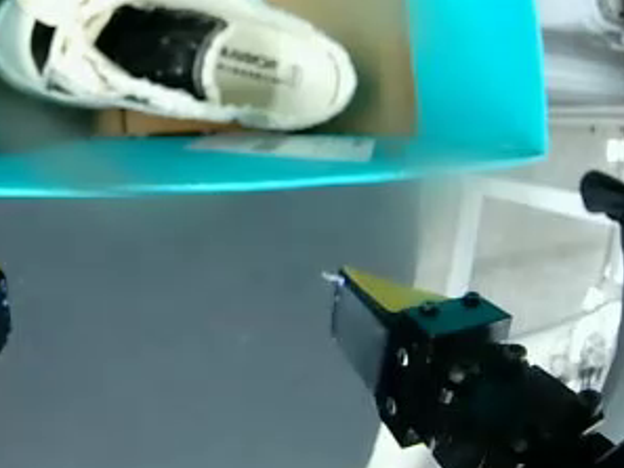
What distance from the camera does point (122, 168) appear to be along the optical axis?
0.214m

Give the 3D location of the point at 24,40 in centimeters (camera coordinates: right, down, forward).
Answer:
(-18.0, -11.9, 22.0)

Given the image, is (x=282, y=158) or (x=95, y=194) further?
(x=282, y=158)

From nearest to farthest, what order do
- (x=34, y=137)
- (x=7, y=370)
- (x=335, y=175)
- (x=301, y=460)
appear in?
(x=335, y=175), (x=34, y=137), (x=7, y=370), (x=301, y=460)

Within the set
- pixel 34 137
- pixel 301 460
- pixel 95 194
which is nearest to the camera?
pixel 95 194

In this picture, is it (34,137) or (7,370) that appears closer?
(34,137)

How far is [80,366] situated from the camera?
351 mm

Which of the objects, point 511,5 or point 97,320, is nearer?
point 511,5

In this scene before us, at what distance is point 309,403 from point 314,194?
0.214m

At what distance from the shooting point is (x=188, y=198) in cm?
33.9

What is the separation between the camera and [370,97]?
35.6 cm

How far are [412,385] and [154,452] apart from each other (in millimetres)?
400

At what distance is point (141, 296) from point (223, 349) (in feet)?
0.287

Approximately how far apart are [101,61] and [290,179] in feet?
0.422

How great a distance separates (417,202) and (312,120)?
0.148 metres

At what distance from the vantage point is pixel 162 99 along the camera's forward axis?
0.765ft

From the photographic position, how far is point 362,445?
1.558 ft

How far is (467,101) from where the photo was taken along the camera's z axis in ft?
1.002

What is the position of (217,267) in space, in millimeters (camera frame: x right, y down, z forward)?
(-76, 28, 361)

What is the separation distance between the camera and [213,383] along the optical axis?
1.285 ft

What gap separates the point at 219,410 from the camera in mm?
403

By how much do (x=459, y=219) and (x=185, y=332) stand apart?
27.4 cm

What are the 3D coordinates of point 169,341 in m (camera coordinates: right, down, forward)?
(-0.116, 0.096, 0.367)
